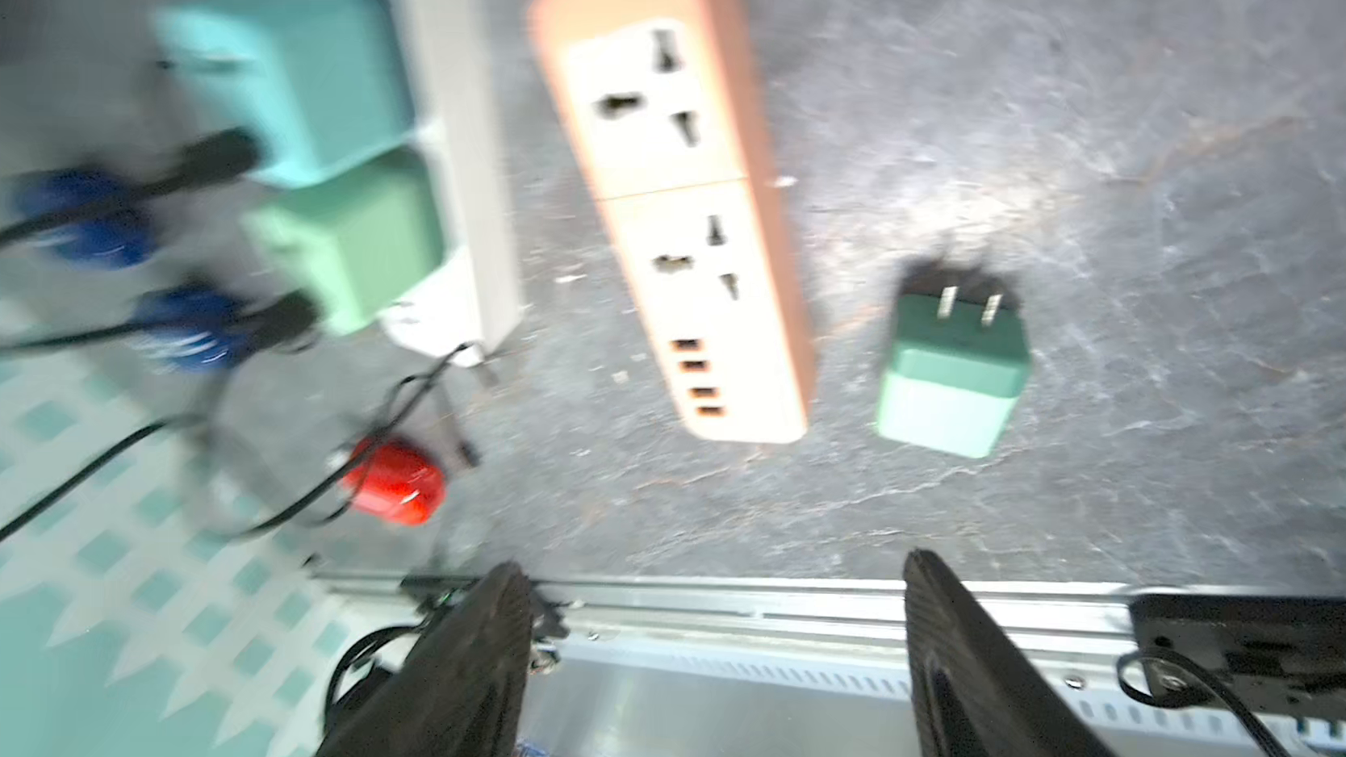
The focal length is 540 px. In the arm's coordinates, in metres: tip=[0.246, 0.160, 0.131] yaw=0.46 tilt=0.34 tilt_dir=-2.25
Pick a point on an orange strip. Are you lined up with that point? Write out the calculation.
Orange strip: at (677, 194)
Where the gripper would land: (825, 245)
Gap right in the picture ~ -0.045 m
Gap up in the picture ~ 0.026 m
Picture right, in the arm's axes = (cos(yaw), sin(yaw)) = (cos(0.46), sin(0.46)) = (0.896, 0.444)
Picture up, in the arm's axes = (-sin(yaw), cos(yaw)) = (-0.444, 0.896)
Move = gap right * picture right + gap up * picture up = -0.045 * (0.896, 0.444) + 0.026 * (-0.444, 0.896) = (-0.052, 0.003) m
New position = tip + move = (0.246, 0.160) + (-0.052, 0.003) = (0.194, 0.163) m
Distance to move = sqrt((-0.052)**2 + 0.003**2) = 0.052 m
Lined up (within 0.02 m)? 0.052 >= 0.02, so no
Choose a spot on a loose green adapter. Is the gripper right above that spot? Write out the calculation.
Loose green adapter: at (951, 369)
Where the gripper would land: (825, 245)
Gap right in the picture ~ 0.047 m
Gap up in the picture ~ -0.021 m
Picture right, in the arm's axes = (cos(yaw), sin(yaw)) = (cos(0.46), sin(0.46)) = (0.896, 0.444)
Picture up, in the arm's axes = (-sin(yaw), cos(yaw)) = (-0.444, 0.896)
Move = gap right * picture right + gap up * picture up = 0.047 * (0.896, 0.444) + (-0.021) * (-0.444, 0.896) = (0.051, 0.002) m
New position = tip + move = (0.246, 0.160) + (0.051, 0.002) = (0.297, 0.162) m
Distance to move = sqrt(0.051**2 + 0.002**2) = 0.051 m
Lined up (within 0.02 m)? 0.051 >= 0.02, so no
